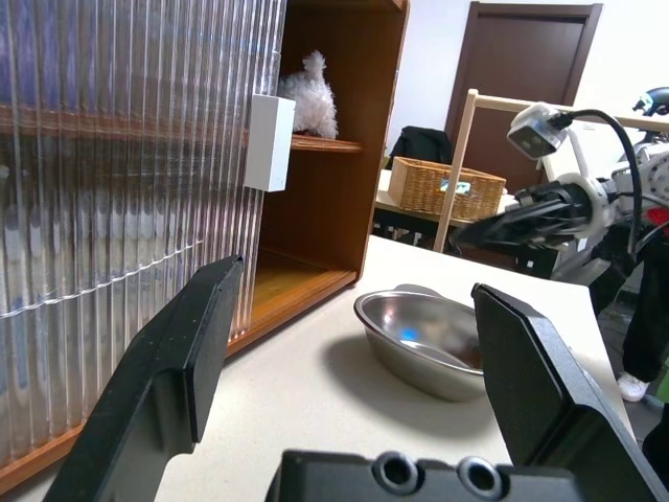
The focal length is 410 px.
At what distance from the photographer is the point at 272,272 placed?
0.47 meters

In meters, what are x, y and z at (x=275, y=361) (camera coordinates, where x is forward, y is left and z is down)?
(0.342, 0.049, 0.090)

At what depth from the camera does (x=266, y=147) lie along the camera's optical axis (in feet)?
0.87

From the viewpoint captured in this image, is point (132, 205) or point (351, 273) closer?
point (132, 205)

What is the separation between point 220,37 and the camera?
227 millimetres

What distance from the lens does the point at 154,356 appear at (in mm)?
69

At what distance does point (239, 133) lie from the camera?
261 mm

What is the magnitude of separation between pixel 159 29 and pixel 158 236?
0.10 meters

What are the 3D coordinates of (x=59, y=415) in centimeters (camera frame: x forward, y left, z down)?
(19.8, 13.4, 7.9)

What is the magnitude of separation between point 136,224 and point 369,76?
32.0cm

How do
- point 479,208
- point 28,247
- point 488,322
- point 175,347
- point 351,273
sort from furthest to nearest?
point 479,208
point 351,273
point 28,247
point 488,322
point 175,347

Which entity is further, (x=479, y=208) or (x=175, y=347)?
(x=479, y=208)

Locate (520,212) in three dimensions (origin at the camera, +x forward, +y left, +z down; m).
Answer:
(0.359, -0.162, -0.035)

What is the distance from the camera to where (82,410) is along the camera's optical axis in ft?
0.68

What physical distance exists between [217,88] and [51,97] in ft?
0.31

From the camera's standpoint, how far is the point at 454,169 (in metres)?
0.99

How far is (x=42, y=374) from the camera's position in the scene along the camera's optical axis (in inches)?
7.33

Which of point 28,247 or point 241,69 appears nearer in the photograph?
point 28,247

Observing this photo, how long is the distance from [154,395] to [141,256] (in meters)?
0.17

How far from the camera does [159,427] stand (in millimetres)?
70

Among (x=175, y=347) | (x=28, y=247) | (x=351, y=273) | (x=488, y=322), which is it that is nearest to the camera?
(x=175, y=347)

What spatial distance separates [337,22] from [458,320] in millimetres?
337
